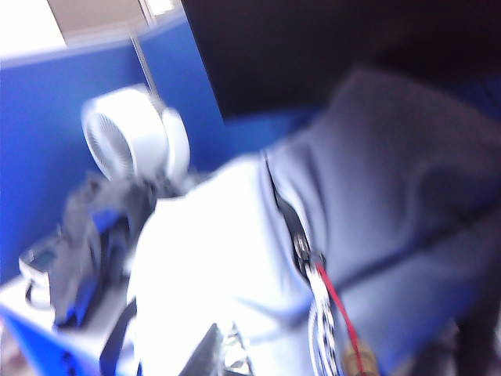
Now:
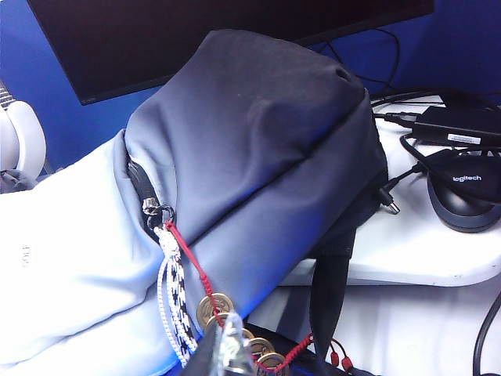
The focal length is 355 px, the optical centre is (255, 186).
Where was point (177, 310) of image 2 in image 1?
[327, 356]
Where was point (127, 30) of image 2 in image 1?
[274, 63]
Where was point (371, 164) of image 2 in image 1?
out of view
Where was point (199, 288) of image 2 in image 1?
[345, 336]
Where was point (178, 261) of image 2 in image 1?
[328, 307]
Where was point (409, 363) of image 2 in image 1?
out of view
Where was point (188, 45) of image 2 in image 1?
[329, 78]
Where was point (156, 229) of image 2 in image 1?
[308, 273]
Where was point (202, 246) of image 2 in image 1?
[349, 295]
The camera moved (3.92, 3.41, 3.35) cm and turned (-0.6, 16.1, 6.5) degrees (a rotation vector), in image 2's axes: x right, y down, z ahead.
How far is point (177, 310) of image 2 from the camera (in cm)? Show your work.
Match in image 1: (327, 356)
Lens distortion: small
Corrected for the turn = (327, 356) rotated by (0.6, -16.1, -6.5) degrees = (244, 344)
Disparity in x = 244 − 177 = 67 px
Pixels from centre = 244 − 255 = -11 px
Depth = (focal length × move right − pixels from centre × move ahead) ÷ disparity = (355 × 3.92 − (-11) × 3.35) ÷ 67 = (1391.6 − (-36.85)) ÷ 67 = 1428.45 ÷ 67 = 21.3 cm
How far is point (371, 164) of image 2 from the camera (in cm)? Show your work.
Match in image 1: out of view, so can't triangulate
Depth by eye ≈ 27.7 cm
